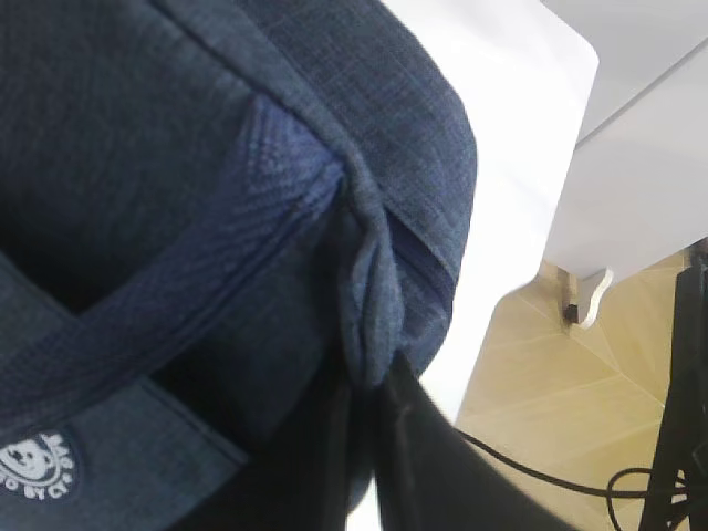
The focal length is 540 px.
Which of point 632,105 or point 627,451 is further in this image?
point 627,451

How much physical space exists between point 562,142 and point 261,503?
0.502 m

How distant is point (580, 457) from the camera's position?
51.25 inches

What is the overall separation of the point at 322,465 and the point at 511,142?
43.3 centimetres

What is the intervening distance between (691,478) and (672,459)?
0.057 ft

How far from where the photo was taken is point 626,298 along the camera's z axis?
5.435 ft

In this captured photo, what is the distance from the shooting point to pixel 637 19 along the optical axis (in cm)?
85.2

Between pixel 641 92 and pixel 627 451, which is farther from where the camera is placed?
pixel 627 451

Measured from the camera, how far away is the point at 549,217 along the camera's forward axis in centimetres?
44.5

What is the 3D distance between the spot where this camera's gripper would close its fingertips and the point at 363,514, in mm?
169

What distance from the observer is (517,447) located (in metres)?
1.234

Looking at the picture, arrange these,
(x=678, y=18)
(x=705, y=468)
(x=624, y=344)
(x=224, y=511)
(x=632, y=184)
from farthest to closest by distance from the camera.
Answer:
(x=624, y=344) > (x=632, y=184) > (x=678, y=18) > (x=705, y=468) > (x=224, y=511)

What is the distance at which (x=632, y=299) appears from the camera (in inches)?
65.79

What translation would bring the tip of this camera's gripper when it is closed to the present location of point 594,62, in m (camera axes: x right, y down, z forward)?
(0.273, -0.244, 0.510)

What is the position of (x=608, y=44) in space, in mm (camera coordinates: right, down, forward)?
(419, -335, 905)

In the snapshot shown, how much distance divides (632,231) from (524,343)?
371 mm

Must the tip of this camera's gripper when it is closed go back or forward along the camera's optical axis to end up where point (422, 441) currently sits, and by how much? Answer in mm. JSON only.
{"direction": "back", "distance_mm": 39}

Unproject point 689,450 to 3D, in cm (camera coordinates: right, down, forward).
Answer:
(24.8, 15.0, 40.6)

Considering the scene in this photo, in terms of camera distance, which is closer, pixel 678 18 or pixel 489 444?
pixel 678 18

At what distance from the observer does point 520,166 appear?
457 millimetres

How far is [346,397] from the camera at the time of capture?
97mm

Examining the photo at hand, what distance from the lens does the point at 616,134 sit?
3.530 feet

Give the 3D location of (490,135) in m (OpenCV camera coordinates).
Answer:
(0.114, -0.094, 0.456)

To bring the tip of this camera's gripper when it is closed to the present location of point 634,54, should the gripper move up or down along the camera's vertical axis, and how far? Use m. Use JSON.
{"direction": "up", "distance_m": 0.352}

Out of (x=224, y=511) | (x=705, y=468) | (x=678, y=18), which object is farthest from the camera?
(x=678, y=18)

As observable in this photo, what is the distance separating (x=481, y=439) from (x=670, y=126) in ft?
2.420

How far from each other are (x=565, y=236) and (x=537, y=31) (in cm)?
89.5
